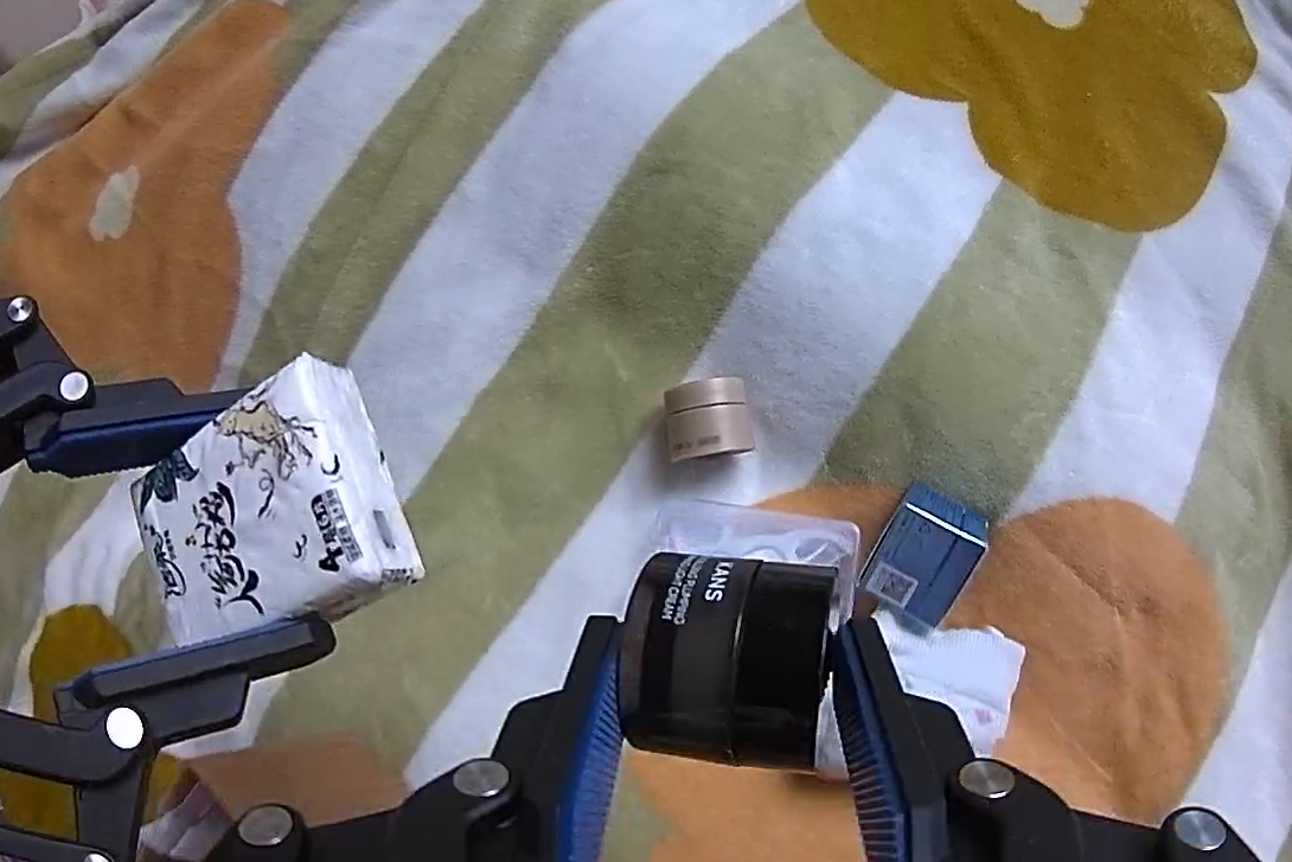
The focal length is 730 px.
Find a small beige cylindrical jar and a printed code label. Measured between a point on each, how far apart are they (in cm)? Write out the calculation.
Small beige cylindrical jar: pixel (705, 422), depth ≈ 27.9 cm
Printed code label: pixel (894, 583), depth ≈ 25.9 cm
Offset in the image plane ≈ 9.1 cm
Depth offset = 27.9 - 25.9 = 2.0 cm
Distance = sqrt(offset in the image plane^2 + depth offset^2) = sqrt(9.1^2 + 2.0^2) = 9.3 cm
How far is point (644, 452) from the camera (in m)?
0.299
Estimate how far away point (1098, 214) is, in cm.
30.0
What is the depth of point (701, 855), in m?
0.246
